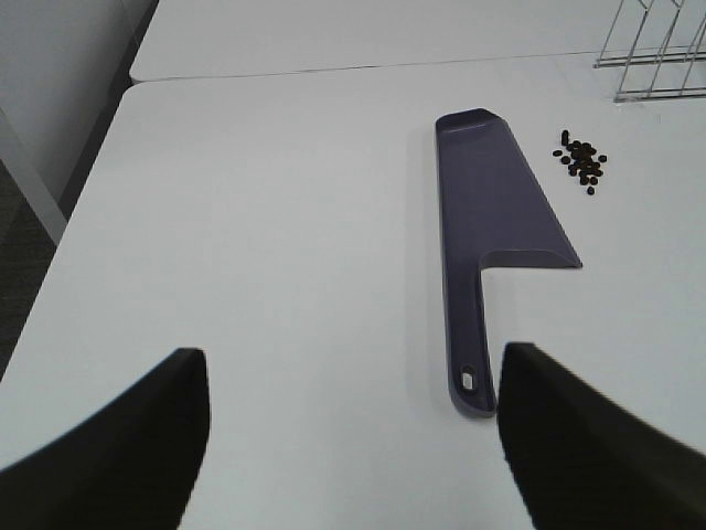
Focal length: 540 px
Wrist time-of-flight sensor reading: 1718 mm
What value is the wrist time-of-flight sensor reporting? 1718 mm
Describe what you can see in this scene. A dark dustpan with a long handle lies on a white tabletop, with a small cluster of dark, bean-like pieces to its right. Part of a wire rack shows in the top right corner. Two black gripper fingers reach in from the bottom of the view.
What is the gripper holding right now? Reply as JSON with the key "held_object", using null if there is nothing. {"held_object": null}
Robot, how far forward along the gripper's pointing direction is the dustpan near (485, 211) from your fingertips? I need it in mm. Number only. 345
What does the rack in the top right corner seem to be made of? Metal wire
